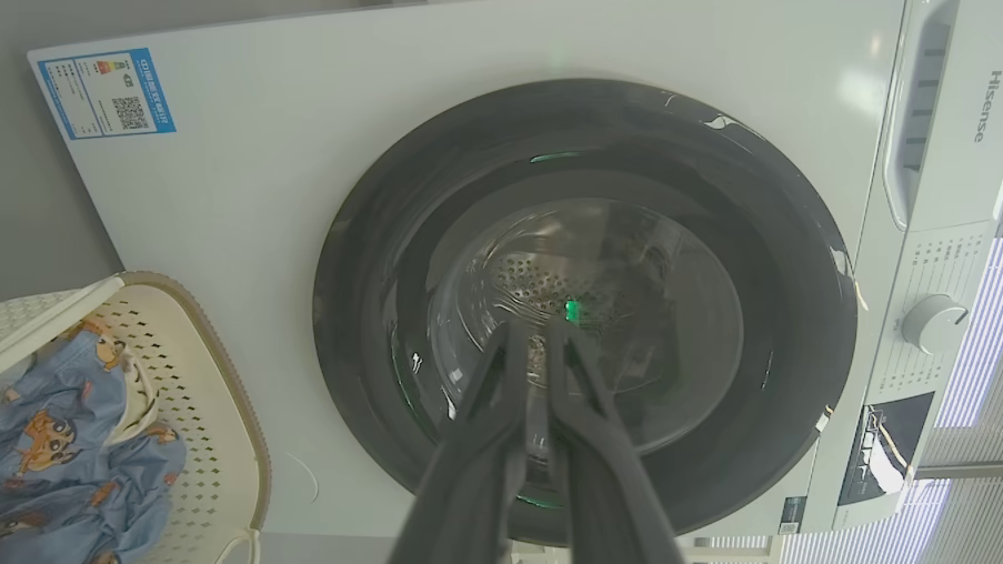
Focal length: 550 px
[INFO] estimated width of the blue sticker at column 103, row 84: 0.068 metres.
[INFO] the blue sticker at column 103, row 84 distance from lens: 0.446 metres.
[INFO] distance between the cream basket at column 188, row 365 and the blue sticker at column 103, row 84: 0.252 metres.
